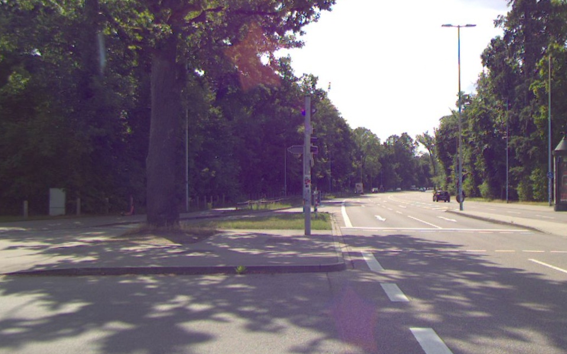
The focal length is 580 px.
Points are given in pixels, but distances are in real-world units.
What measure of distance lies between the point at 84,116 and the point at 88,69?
287 cm

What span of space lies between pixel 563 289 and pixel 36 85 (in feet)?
95.3

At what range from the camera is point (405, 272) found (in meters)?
10.0

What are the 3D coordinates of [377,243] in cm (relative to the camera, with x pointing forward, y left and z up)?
(1439, -235, -161)

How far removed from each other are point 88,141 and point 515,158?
2199 inches

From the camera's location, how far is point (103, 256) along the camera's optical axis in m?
11.8

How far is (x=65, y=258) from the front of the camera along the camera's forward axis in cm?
1188

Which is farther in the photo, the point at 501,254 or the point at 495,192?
the point at 495,192

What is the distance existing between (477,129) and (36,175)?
61.5m

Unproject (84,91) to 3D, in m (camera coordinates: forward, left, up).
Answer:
(33.34, 11.00, 4.58)

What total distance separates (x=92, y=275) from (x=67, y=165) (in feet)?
79.2

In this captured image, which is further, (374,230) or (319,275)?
(374,230)

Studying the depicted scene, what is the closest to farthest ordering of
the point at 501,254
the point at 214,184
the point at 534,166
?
the point at 501,254 < the point at 214,184 < the point at 534,166

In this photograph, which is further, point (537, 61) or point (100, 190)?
point (537, 61)

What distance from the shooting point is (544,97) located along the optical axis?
64.7 meters

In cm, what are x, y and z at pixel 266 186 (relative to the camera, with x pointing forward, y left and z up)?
(6870, 195, -106)

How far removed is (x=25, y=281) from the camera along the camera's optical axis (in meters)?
9.80

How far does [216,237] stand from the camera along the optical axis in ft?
51.5

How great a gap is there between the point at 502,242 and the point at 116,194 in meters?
23.5

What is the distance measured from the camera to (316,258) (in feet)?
35.9

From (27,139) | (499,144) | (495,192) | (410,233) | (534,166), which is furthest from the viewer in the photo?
(495,192)

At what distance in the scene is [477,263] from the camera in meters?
11.0

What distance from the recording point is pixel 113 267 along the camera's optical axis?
10818 millimetres
